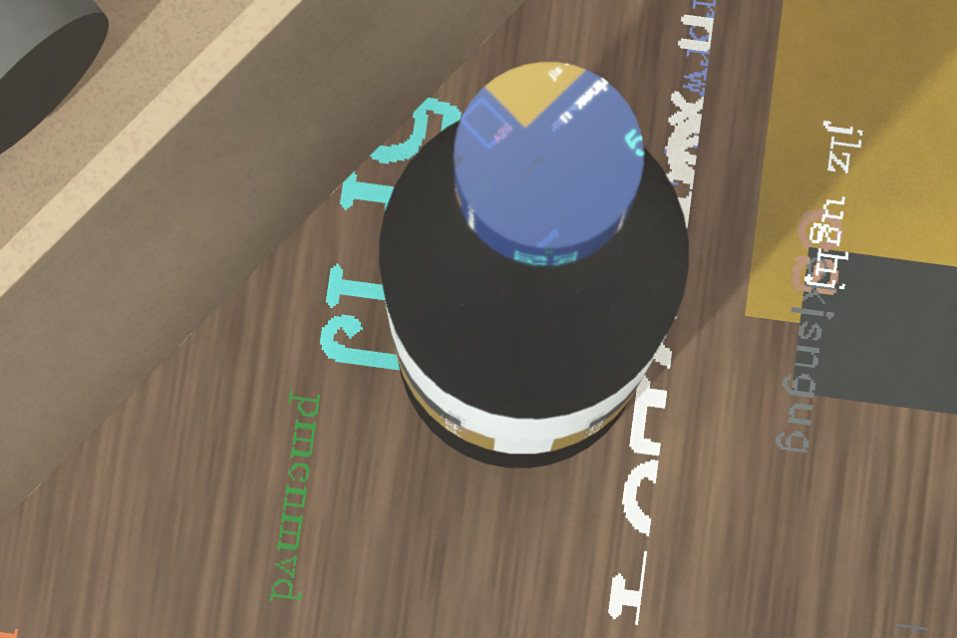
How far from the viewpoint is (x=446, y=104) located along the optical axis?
2.137ft

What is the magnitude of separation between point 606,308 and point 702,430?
0.17m

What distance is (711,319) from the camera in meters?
0.64

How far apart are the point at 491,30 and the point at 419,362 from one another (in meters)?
0.16

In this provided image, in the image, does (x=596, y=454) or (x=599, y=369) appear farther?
(x=596, y=454)

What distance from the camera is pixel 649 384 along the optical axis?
0.64 meters

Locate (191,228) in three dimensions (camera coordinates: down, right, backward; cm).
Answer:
(-1.9, -6.0, -55.3)

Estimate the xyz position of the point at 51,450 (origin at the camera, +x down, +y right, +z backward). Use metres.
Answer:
(0.031, -0.100, -0.615)

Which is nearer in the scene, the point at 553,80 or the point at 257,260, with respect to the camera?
the point at 553,80

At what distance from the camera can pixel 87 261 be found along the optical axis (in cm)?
50.2

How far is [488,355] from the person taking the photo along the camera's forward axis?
0.49 meters

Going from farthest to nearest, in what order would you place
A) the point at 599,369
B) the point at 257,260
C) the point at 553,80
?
the point at 257,260 > the point at 599,369 > the point at 553,80

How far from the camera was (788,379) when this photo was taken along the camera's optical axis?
0.64 m

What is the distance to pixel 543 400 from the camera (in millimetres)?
500

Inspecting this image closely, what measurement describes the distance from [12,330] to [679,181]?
8.20 inches

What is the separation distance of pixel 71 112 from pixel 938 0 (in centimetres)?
21.7

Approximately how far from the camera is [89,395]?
1.973 feet

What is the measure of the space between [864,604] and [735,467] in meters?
0.04

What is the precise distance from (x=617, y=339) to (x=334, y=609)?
17.1 cm

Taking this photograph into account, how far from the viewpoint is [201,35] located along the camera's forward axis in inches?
25.57

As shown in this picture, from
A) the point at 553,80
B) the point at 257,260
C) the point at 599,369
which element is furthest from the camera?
the point at 257,260

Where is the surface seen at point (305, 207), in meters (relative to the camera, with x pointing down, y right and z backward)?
(-0.027, -0.042, -0.634)

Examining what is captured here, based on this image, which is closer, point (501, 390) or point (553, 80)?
point (553, 80)
